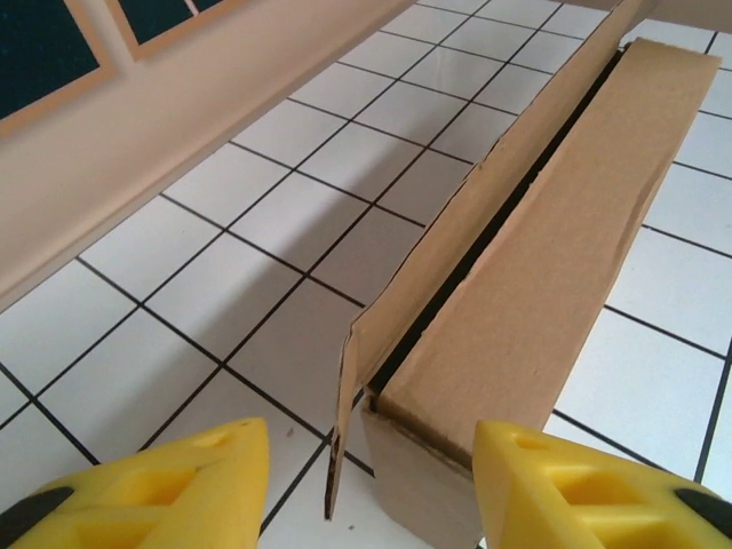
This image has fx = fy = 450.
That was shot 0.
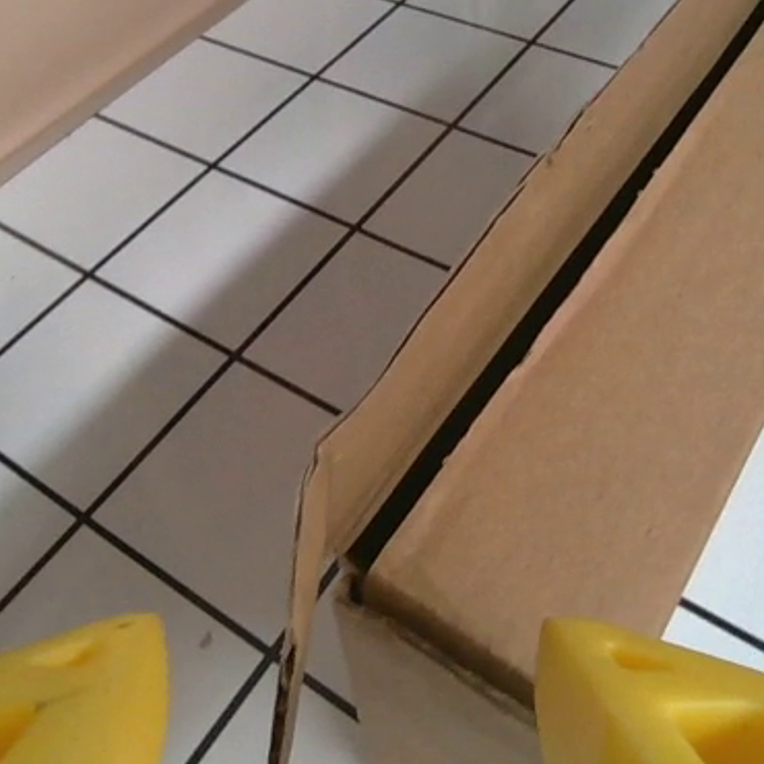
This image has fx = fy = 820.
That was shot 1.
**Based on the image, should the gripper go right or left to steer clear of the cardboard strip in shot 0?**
left

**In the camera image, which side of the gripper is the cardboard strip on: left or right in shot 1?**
right

